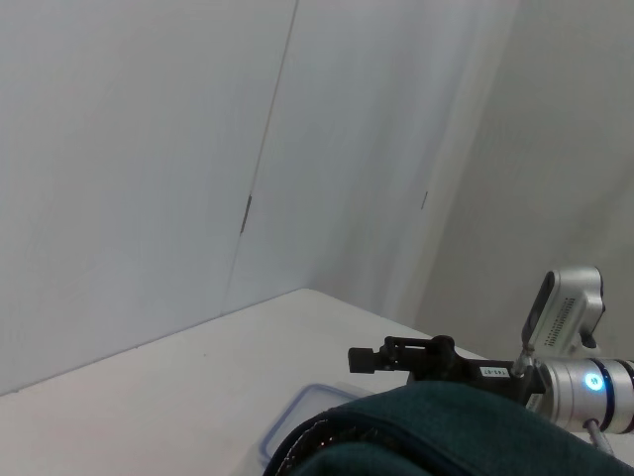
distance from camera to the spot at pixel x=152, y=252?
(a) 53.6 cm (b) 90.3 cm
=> a
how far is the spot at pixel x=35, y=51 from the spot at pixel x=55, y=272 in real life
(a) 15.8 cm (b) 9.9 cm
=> a
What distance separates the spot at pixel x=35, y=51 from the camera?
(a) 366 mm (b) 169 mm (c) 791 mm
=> a
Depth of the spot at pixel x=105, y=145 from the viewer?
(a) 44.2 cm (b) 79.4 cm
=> a
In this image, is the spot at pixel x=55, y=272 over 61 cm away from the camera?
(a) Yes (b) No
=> b
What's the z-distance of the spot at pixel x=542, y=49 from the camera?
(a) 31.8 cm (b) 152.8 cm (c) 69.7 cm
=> b
